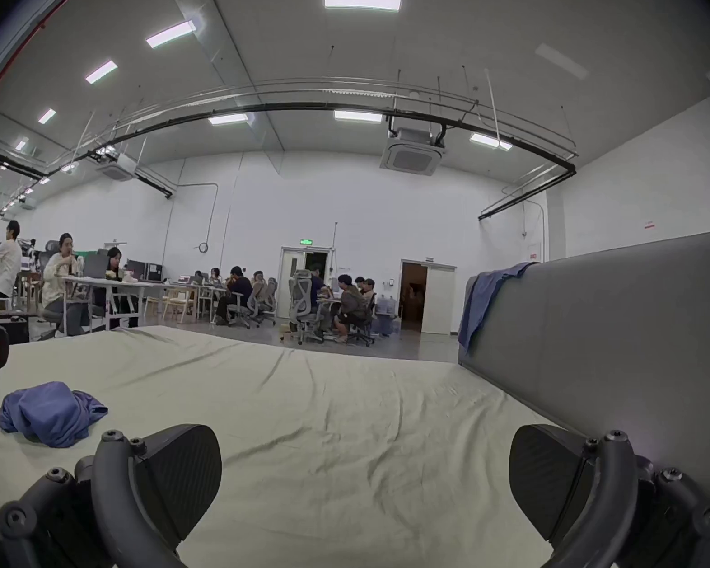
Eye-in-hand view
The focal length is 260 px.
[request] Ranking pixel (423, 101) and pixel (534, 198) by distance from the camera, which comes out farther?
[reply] pixel (534, 198)
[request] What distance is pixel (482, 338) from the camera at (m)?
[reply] 1.1 m
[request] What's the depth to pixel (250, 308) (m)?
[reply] 4.8 m
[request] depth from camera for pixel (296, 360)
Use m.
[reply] 1.1 m
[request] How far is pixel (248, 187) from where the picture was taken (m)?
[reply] 7.4 m
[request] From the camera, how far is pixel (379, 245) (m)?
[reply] 7.4 m
